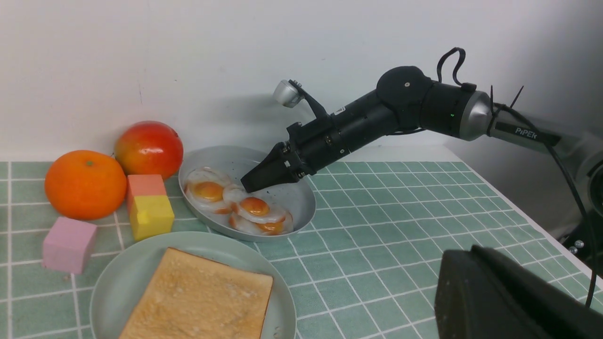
If I'm looking through this camera, how far away is the point at x=509, y=320, in cm? Digits only. Answer: 8
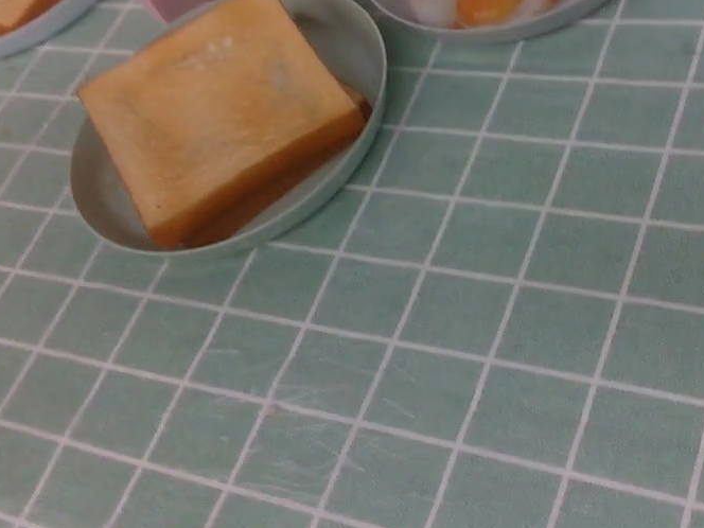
If I'm looking through this camera, how far away is the point at x=489, y=238, in cm? Digits only. Answer: 45
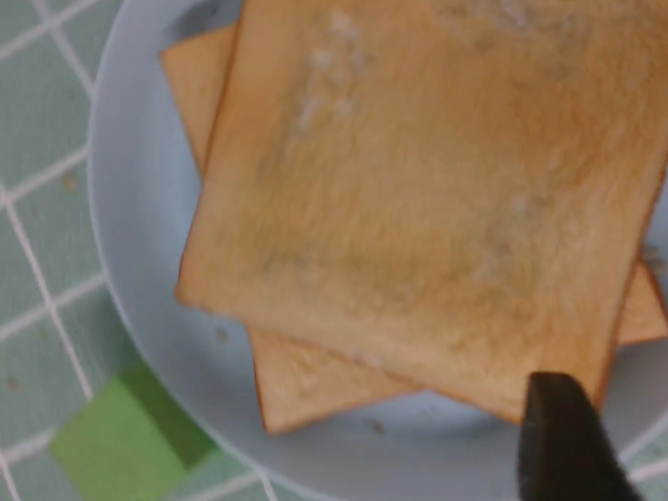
If I'm looking through this camera, how far away is the point at x=451, y=202, in cm? Digits only. Answer: 16
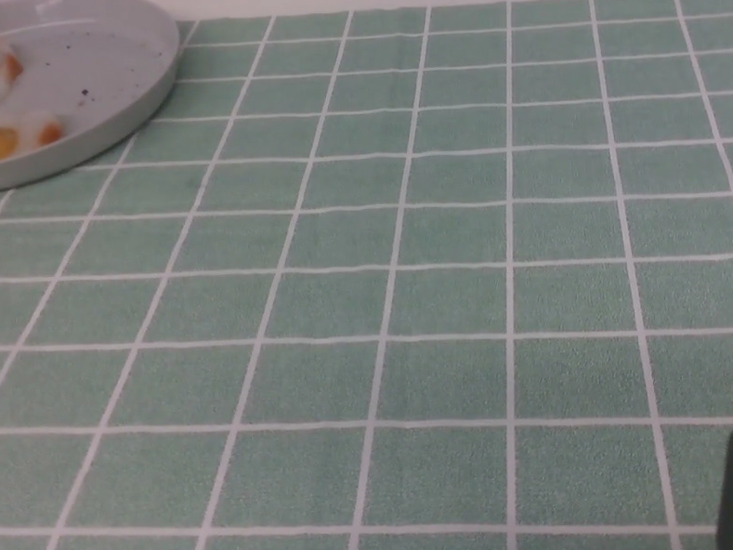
If I'm looking through this camera, how far away is the point at x=709, y=94, in cm? Digits only. Answer: 41
